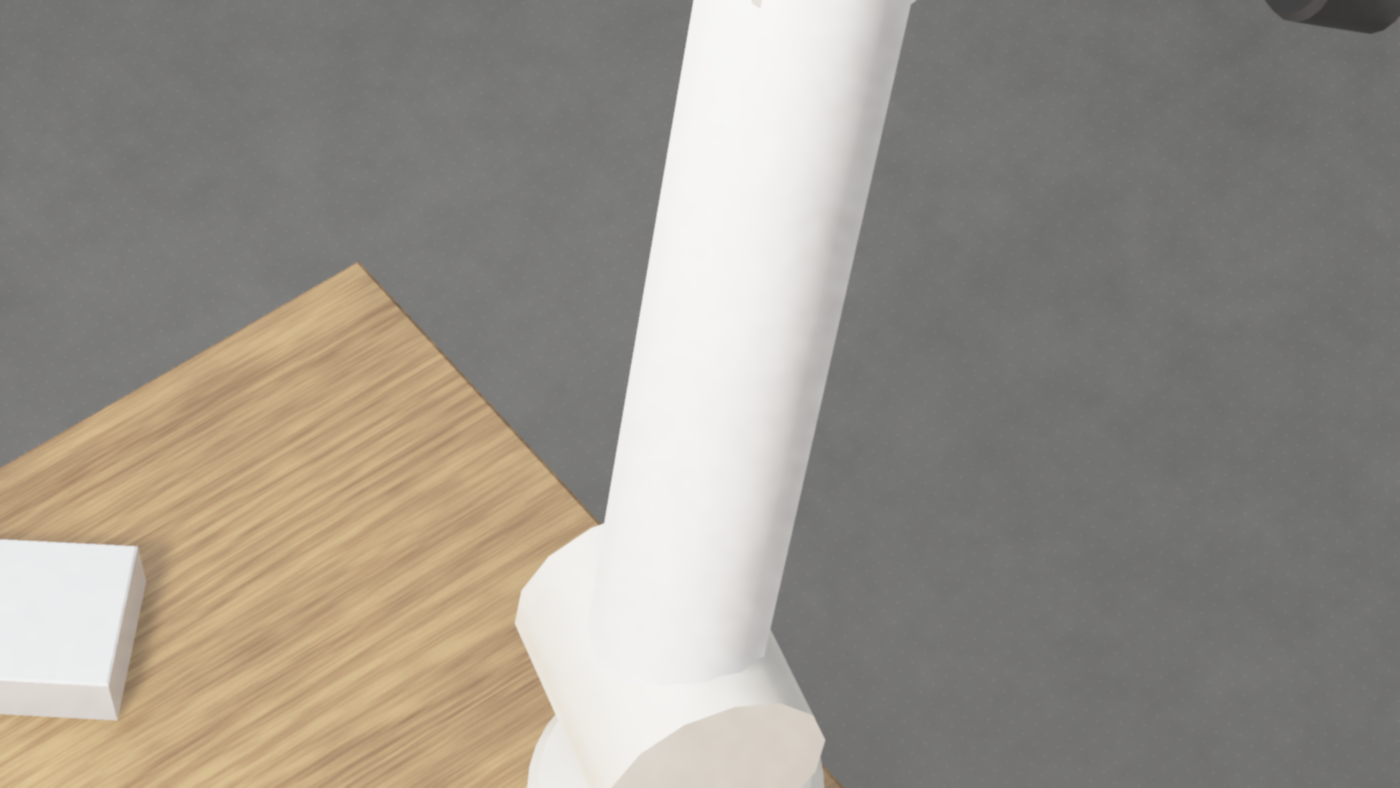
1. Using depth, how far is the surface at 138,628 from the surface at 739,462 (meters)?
0.35 m
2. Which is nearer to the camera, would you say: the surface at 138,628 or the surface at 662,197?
The surface at 662,197
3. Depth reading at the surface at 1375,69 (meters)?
2.57 m
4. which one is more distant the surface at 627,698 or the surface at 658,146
The surface at 658,146
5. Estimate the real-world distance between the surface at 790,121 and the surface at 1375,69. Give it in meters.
1.50 m
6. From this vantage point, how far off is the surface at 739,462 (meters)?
1.23 m
